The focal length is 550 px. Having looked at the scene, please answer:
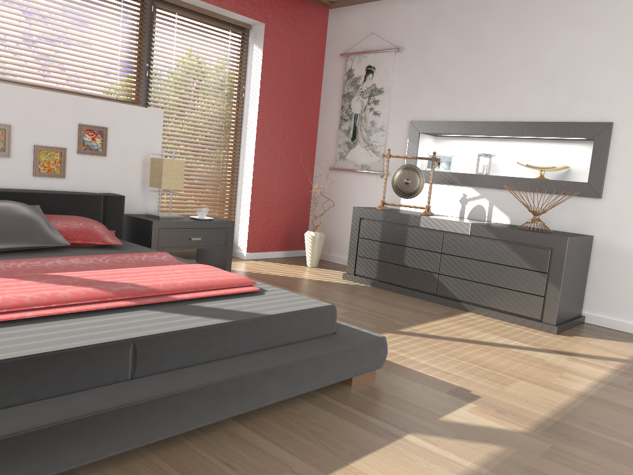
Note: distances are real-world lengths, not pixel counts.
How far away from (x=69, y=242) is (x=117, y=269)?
0.84 meters

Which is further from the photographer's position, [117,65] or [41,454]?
[117,65]

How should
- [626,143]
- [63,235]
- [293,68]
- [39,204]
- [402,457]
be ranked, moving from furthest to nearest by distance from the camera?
1. [293,68]
2. [626,143]
3. [39,204]
4. [63,235]
5. [402,457]

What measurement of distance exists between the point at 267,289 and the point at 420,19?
3235mm

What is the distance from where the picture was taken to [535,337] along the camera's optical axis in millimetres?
3276

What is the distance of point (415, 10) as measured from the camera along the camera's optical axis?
4.70m

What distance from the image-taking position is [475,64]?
171 inches

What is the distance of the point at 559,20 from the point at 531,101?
0.57m

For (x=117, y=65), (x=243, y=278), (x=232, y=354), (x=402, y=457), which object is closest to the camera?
(x=402, y=457)

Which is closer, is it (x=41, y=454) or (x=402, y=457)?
(x=41, y=454)

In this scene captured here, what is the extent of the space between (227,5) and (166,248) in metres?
2.13

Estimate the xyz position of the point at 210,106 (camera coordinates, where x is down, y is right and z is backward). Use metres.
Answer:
(-1.13, -0.91, -4.73)

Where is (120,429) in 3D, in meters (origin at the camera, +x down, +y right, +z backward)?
(0.50, -0.52, -1.44)

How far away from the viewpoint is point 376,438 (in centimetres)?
180

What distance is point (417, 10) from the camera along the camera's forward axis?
4680mm

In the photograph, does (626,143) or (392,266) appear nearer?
(626,143)

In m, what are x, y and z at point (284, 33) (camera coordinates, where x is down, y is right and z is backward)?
(-1.85, -0.29, -4.98)

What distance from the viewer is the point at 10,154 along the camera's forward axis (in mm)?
3381

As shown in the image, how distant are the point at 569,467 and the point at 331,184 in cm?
347

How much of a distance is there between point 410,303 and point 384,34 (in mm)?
2506

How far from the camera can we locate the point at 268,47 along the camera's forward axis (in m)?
4.88

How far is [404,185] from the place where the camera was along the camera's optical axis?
172 inches

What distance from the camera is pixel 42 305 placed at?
175cm
